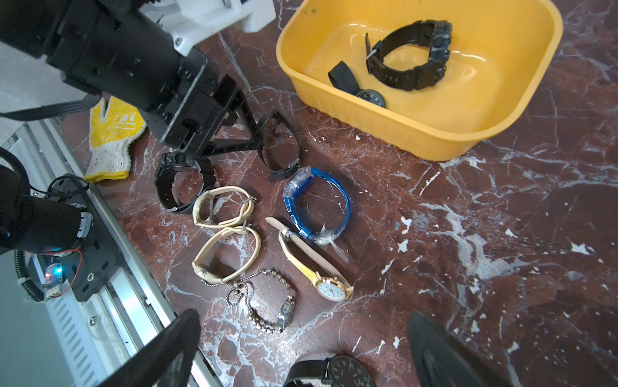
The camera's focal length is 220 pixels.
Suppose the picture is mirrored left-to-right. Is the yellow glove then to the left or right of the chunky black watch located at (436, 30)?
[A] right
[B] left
A

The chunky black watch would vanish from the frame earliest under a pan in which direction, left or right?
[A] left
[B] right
A

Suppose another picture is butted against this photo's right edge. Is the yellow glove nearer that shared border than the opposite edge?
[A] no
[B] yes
A

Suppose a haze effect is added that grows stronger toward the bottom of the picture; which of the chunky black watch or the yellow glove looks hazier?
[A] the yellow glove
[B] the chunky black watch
A

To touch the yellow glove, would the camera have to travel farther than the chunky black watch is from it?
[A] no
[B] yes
B

